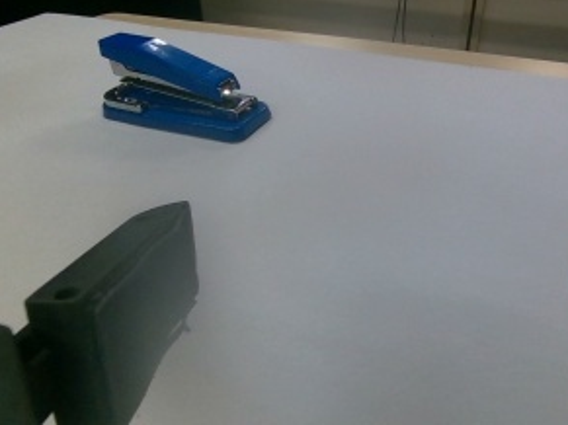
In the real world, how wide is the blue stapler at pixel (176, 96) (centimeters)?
It measures about 5.8 cm.

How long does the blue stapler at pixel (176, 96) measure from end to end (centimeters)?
Approximately 11.6 cm.

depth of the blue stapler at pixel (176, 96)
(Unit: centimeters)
Estimated at 31.1 cm.

